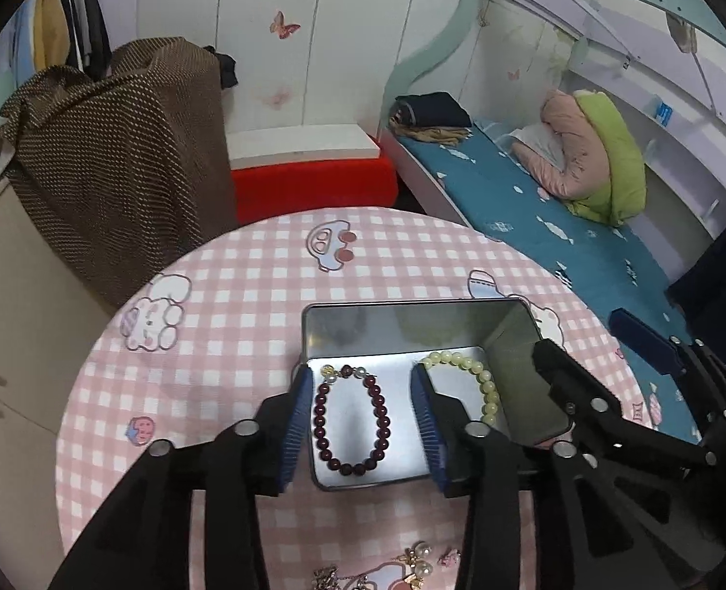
Q: Taking depth into account, what's the distance between the spot at (323, 85) and the spot at (423, 317) (cm)?
A: 134.4 cm
Q: Is the spot at (493, 215) set back farther from the camera than the spot at (492, 459)?
A: yes
Q: Distance from camera: which is greater, the spot at (323, 85) or the spot at (423, 317)?
A: the spot at (323, 85)
Q: Tell me how far into the scene the spot at (559, 318) sits, measured from the camera. I need it in cm.
A: 26.9 cm
Q: Would you say the spot at (207, 249) sits under 19 cm away from the camera?
A: no
Q: Report the depth value at the spot at (328, 193). I need it in cm.
A: 118.3 cm
Q: need distance the spot at (328, 193) to the spot at (207, 249)
I need it in cm.
A: 99.5 cm
